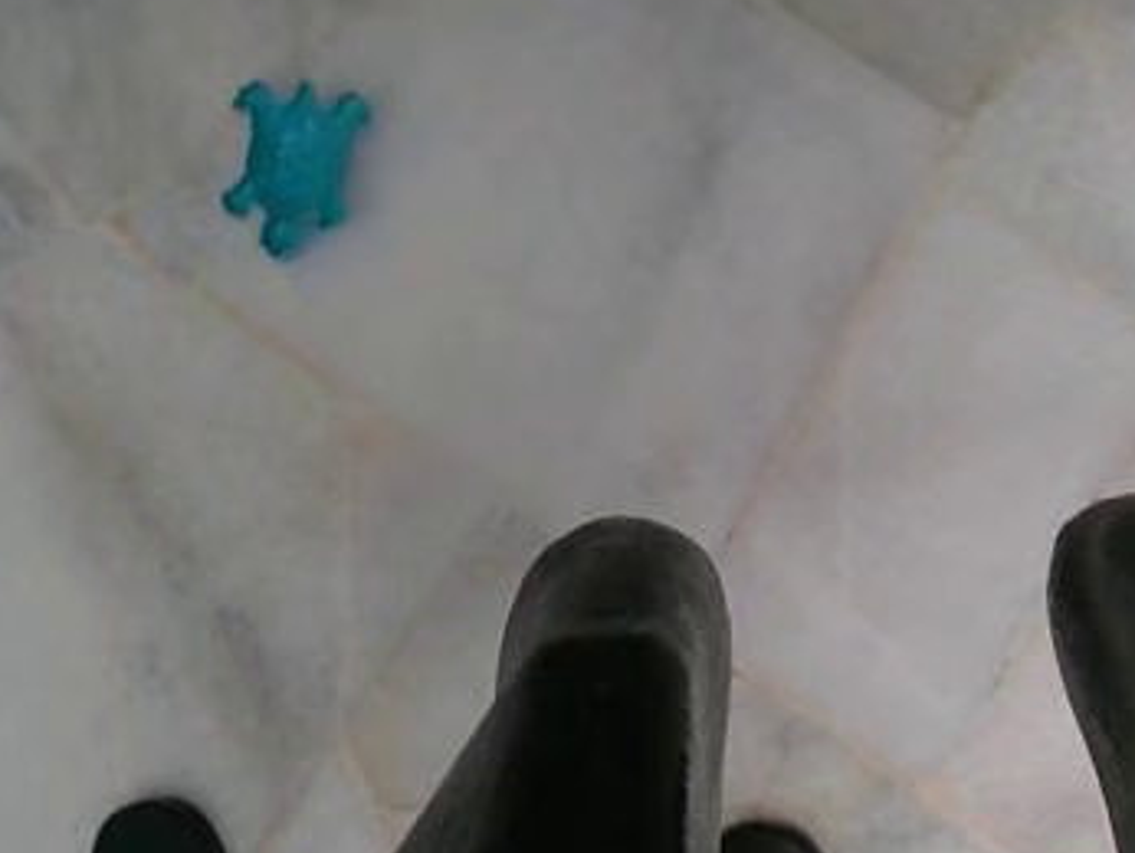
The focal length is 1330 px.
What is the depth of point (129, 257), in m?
0.693
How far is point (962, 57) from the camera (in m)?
0.670
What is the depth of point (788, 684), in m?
0.646
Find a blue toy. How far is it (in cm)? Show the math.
Pixel: (290, 159)
Opposite edges: (284, 255), (306, 83)
Apparent size = √((306 - 284)² + (255 - 83)²) = 173 px
True size ≈ 9.0 cm
Depth = focal length · true size / apparent size = 1330 · 9.0 / 173 = 69.2 cm
